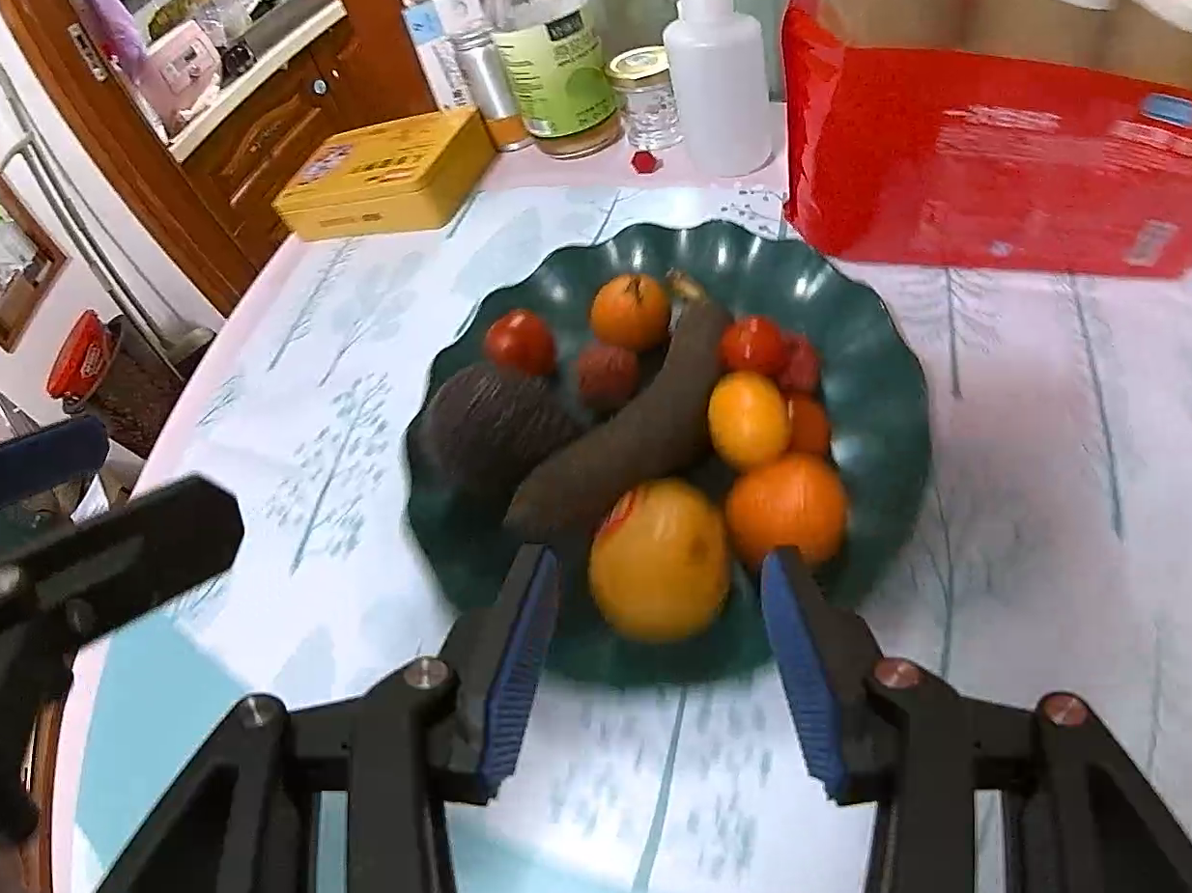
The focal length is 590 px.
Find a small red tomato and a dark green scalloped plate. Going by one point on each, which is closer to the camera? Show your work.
Small red tomato: pixel (519, 341), depth ≈ 28.0 cm
Dark green scalloped plate: pixel (873, 380), depth ≈ 24.9 cm
Comparison: 24.9 < 28.0
Answer: dark green scalloped plate
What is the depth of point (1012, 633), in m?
0.195
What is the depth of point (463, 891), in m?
0.174
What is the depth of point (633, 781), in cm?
19.4
